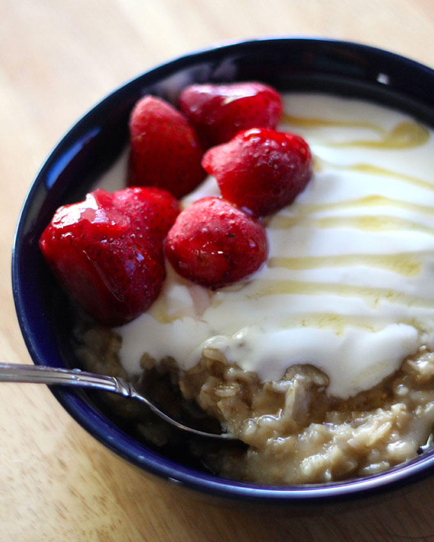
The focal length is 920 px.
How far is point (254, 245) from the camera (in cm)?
26.3
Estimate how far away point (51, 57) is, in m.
0.348
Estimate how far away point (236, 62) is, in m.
0.304
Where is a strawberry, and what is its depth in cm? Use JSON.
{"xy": [107, 254], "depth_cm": 25.3}
